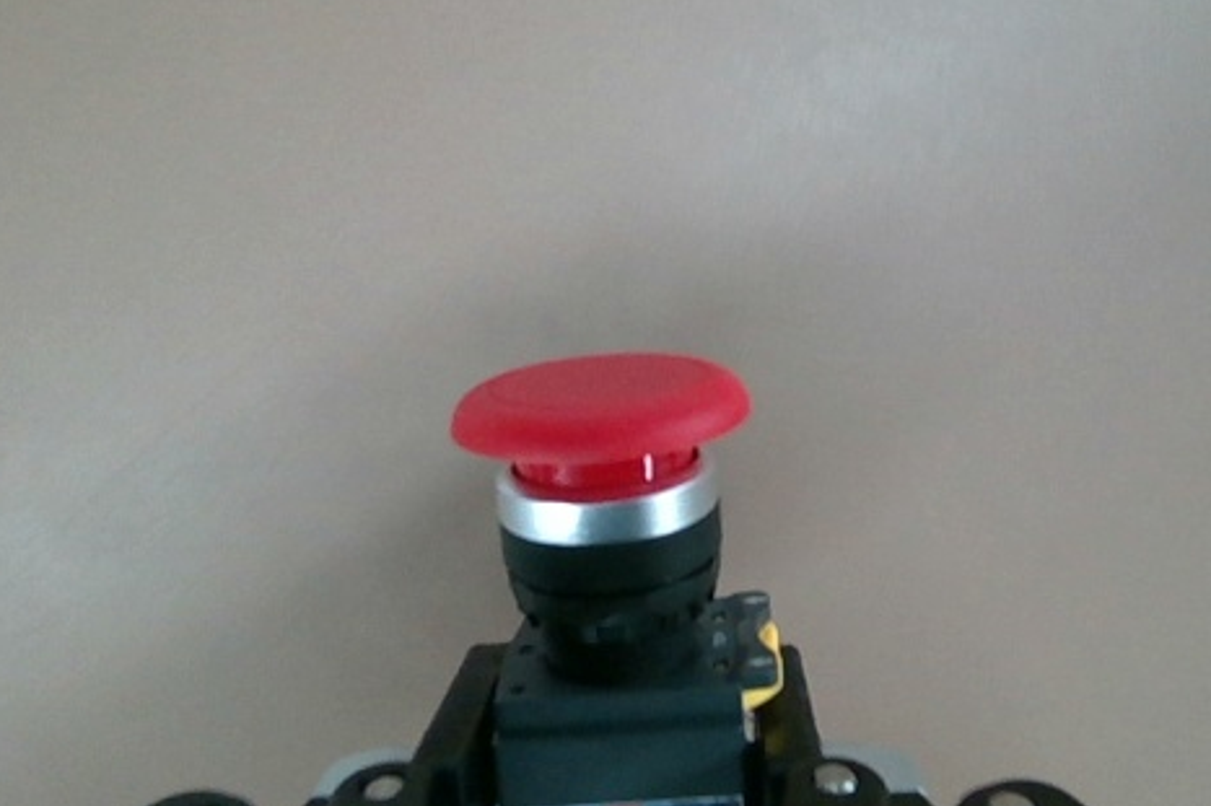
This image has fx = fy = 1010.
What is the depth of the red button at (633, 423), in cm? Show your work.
Real size ≈ 4.1 cm
Edge pixels: (461, 443), (747, 411)
Apparent size = √((747 − 461)² + (443 − 411)²) = 288 px
Depth = focal length × real size ÷ apparent size = 1010 × 4.1 ÷ 288 = 14.4 cm
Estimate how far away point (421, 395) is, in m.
0.410
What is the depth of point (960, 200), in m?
0.391
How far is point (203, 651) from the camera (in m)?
0.429
